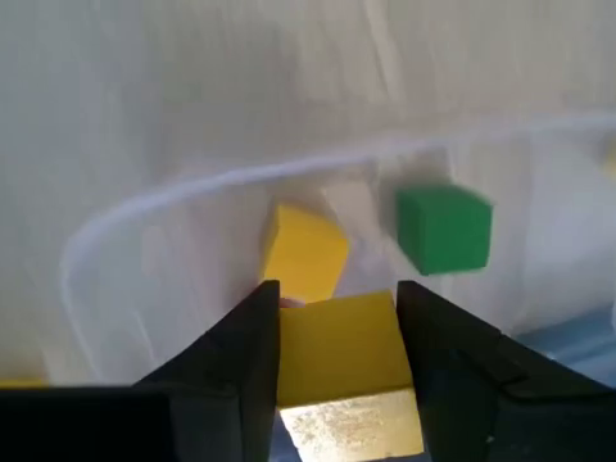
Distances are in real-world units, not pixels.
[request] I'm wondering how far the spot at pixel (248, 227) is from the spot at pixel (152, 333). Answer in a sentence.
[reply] Taking depth into account, the spot at pixel (152, 333) and the spot at pixel (248, 227) are 0.078 metres apart.
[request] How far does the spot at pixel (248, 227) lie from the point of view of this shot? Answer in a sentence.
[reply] The camera sees the spot at pixel (248, 227) at a depth of 0.201 metres.
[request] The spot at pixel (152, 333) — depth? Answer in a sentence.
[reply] The image puts the spot at pixel (152, 333) at a depth of 0.217 metres.
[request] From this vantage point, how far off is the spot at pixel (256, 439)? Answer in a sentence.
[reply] From where the picture was taken, the spot at pixel (256, 439) is about 0.068 metres away.
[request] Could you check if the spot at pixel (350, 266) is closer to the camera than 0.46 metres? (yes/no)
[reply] Yes
